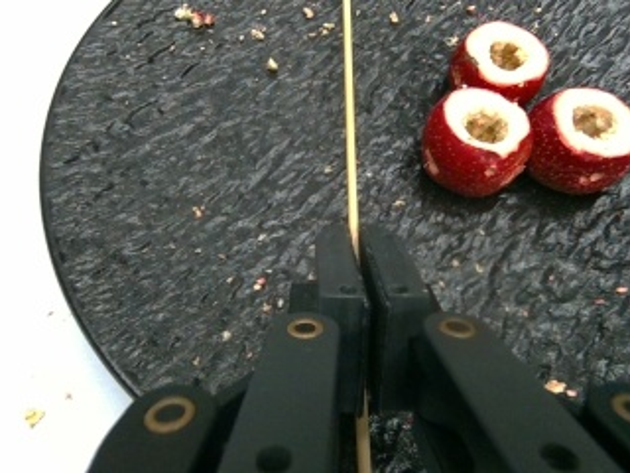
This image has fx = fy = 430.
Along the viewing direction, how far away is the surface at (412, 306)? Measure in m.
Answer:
0.076
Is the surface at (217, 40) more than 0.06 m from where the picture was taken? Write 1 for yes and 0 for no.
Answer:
1
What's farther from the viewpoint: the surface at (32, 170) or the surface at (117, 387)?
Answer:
surface at (32, 170)
